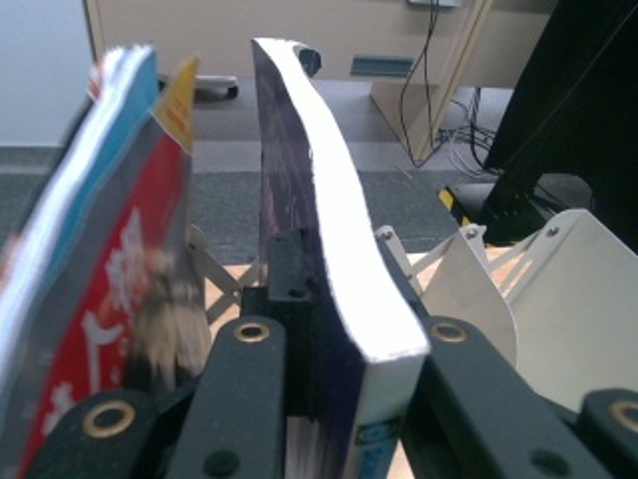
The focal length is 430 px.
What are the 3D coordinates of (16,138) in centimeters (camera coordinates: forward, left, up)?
(135.6, 101.5, 33.9)

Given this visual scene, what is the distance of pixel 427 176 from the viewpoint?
70.45 inches

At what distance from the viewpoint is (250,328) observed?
0.243ft

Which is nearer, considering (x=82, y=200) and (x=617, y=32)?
(x=82, y=200)

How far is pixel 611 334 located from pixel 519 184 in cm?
136.0

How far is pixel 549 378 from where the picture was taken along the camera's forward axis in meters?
0.370

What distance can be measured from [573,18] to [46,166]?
1.675 meters

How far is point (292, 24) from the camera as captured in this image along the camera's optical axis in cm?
133.0

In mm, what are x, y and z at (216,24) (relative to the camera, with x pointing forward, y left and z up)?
(1271, 310, 644)

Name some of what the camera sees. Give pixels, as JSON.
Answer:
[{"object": "dark book", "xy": [323, 248]}]

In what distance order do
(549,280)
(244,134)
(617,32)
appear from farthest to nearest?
(244,134)
(617,32)
(549,280)

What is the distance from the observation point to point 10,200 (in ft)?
4.233

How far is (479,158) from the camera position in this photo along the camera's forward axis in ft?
6.357

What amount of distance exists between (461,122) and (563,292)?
1809mm

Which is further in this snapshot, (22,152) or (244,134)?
(244,134)

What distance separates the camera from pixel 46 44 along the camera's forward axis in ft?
3.848

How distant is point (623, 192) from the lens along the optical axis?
1.450 metres

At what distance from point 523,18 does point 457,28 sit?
9.07 inches
